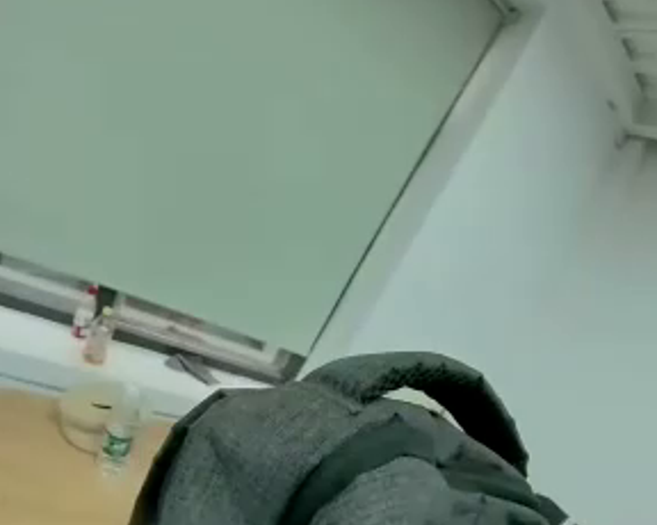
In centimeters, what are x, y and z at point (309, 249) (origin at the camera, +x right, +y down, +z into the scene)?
(-9.3, -6.2, 171.4)

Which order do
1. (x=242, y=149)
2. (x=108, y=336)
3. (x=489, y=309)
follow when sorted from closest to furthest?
(x=108, y=336), (x=242, y=149), (x=489, y=309)

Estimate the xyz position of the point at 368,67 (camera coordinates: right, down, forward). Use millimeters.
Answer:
(181, -927, 1658)

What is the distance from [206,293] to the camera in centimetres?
152.2

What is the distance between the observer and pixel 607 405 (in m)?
1.646

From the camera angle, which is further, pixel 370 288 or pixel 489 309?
pixel 489 309

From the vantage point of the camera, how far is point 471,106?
6.063 feet

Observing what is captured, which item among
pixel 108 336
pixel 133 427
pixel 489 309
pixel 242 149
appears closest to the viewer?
pixel 133 427

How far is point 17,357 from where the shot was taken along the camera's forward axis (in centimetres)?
95.7

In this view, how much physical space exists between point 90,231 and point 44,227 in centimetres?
18.2

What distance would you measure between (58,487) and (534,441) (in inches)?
97.29

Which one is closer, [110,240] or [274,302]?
[110,240]

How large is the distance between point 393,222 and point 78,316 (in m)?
1.528

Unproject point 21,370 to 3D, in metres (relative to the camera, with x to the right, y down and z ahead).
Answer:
(-1.114, 0.299, 0.969)

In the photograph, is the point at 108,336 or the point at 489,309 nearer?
the point at 108,336

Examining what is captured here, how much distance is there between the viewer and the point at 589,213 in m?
2.358

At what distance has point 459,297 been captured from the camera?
1893 mm

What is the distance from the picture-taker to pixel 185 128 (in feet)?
4.500

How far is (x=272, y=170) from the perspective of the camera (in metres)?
1.562

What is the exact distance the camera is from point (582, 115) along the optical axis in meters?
2.079

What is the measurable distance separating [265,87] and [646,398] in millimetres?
2526

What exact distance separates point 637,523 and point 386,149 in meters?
2.421

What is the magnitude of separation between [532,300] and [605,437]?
102.9 cm
